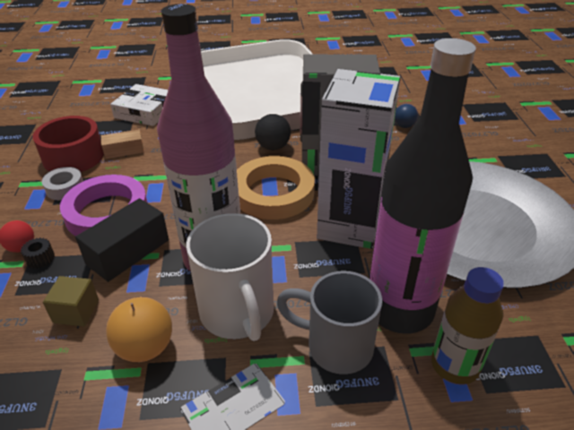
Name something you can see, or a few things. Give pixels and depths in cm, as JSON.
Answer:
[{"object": "bottle", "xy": [469, 327], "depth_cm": 45.3}]

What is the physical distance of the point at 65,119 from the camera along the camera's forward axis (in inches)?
31.91

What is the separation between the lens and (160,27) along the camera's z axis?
1224 millimetres

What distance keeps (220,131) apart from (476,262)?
0.345m

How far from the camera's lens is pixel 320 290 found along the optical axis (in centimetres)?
51.8

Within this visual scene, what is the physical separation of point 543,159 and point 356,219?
0.367 m

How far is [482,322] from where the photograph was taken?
0.449m

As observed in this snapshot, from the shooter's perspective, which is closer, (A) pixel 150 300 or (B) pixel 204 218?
(A) pixel 150 300

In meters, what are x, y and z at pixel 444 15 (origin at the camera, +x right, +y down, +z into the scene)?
(0.384, -0.487, 1.265)

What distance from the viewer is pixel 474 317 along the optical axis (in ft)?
1.473

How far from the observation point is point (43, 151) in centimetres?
75.8

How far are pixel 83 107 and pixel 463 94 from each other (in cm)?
74.1

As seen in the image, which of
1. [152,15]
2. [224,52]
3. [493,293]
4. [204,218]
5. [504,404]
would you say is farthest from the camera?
[152,15]

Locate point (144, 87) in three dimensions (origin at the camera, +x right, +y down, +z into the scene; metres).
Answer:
(-0.255, -0.229, 0.931)

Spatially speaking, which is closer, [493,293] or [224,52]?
[493,293]

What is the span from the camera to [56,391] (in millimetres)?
506

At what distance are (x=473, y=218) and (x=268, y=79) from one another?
0.503m

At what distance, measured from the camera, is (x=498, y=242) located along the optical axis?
25.73 inches
